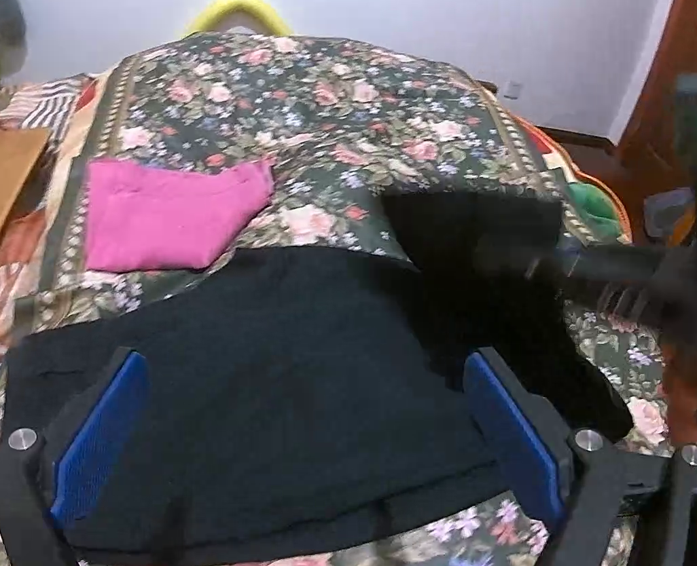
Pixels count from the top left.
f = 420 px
lens-to-point 249,449 distance: 23.4 cm
camera-to-folded pink garment at pixel 168,216 distance: 46.8 cm
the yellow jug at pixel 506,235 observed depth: No yellow jug in this image
point 134,226 camera range: 44.3 cm
pixel of the floral bedspread: 304,121
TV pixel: Not in this picture
